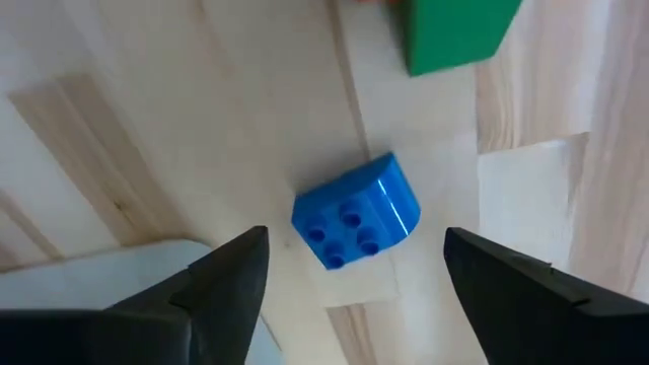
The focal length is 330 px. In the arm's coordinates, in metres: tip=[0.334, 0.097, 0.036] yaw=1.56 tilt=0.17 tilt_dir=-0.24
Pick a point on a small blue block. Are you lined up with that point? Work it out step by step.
Small blue block: at (357, 212)
Going straight down, the gripper lands at: (361, 205)
Offset right in the picture ≈ -0.002 m
Offset up in the picture ≈ -0.003 m
Picture right, in the arm's axes = (cos(yaw), sin(yaw)) = (cos(1.56), sin(1.56)) = (0.011, 1.000)
Picture up, in the arm's axes = (-sin(yaw), cos(yaw)) = (-1.000, 0.011)
Move = offset right × picture right + offset up × picture up = -0.002 × (0.011, 1.000) + (-0.003) × (-1.000, 0.011) = (0.003, -0.002) m
Goal = tip + move = (0.334, 0.097) + (0.003, -0.002) = (0.337, 0.095) m
Distance to move = √(0.003² + (-0.002)²) = 0.004 m
Lined up (within 0.02 m)? 0.004 < 0.02, so yes
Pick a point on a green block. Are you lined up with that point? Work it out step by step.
Green block: at (453, 32)
Going straight down, the gripper lands at: (361, 205)
Offset right in the picture ≈ 0.025 m
Offset up in the picture ≈ 0.060 m
Picture right, in the arm's axes = (cos(yaw), sin(yaw)) = (cos(1.56), sin(1.56)) = (0.011, 1.000)
Picture up, in the arm's axes = (-sin(yaw), cos(yaw)) = (-1.000, 0.011)
Move = offset right × picture right + offset up × picture up = 0.025 × (0.011, 1.000) + 0.060 × (-1.000, 0.011) = (-0.060, 0.026) m
Goal = tip + move = (0.334, 0.097) + (-0.060, 0.026) = (0.274, 0.123) m
Distance to move = √((-0.060)² + 0.026²) = 0.065 m
Lined up (within 0.02 m)? 0.065 ≥ 0.02, so no
